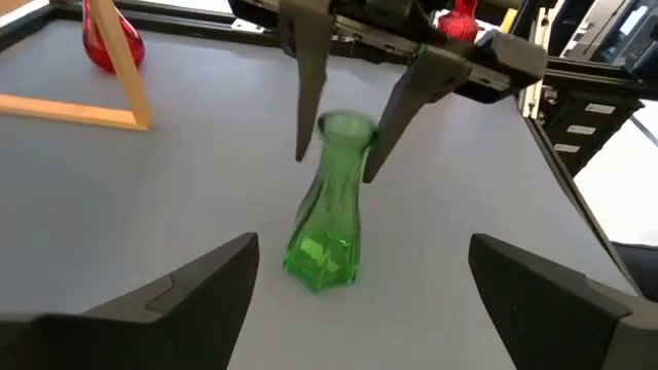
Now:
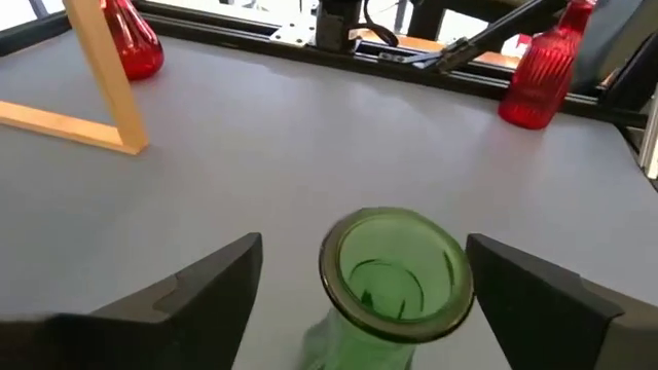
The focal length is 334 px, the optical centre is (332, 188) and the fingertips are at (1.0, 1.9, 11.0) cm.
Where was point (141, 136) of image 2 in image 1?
[149, 116]
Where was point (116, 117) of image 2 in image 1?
[131, 103]
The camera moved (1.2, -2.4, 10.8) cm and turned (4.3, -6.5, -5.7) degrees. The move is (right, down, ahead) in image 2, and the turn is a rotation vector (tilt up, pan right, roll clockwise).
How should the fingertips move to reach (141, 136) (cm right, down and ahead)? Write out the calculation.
Match in image 1: (149, 116)
Lens distortion: small
Without the rotation = (149, 116) rotated by (-4.3, 6.5, 5.7) degrees = (204, 130)
Parallax in x = 204 - 141 = 63 px
Pixels from centre = 204 - 332 = -128 px
Depth = (focal length * move right - pixels from centre * move ahead) / parallax = (334 * 1.2 - (-128) * 10.8) / 63 = (400.8 - (-1382.4)) / 63 = 1783.2 / 63 = 28.3 cm
Right of the camera = (x - centre x) * depth / focal length = (141 - 332) * 28.3 / 334 = -16.2 cm
Down from the camera = (y - centre y) * depth / focal length = (136 - 188) * 28.3 / 334 = -4.4 cm
From the fingertips = (right, down, depth) - fingertips = (-16.2, -4.4, 28.3) - (1.0, 1.9, 11.0) = (-17.2, -6.3, 17.3) cm
Would the fingertips close on that exact spot? no
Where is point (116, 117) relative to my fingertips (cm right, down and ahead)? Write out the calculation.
Match in image 1: (131, 103)
Lens distortion: small
Without the rotation = (131, 103) rotated by (-4.3, 6.5, 5.7) degrees = (190, 117)
Parallax in x = 190 - 116 = 74 px
Pixels from centre = 190 - 332 = -142 px
Depth = (focal length * move right - pixels from centre * move ahead) / parallax = (334 * 1.2 - (-142) * 10.8) / 74 = (400.8 - (-1533.6)) / 74 = 1934.4 / 74 = 26.1 cm
Right of the camera = (x - centre x) * depth / focal length = (116 - 332) * 26.1 / 334 = -16.9 cm
Down from the camera = (y - centre y) * depth / focal length = (117 - 188) * 26.1 / 334 = -5.5 cm
From the fingertips = (right, down, depth) - fingertips = (-16.9, -5.5, 26.1) - (1.0, 1.9, 11.0) = (-17.9, -7.4, 15.1) cm
Would the fingertips close on that exact spot? no
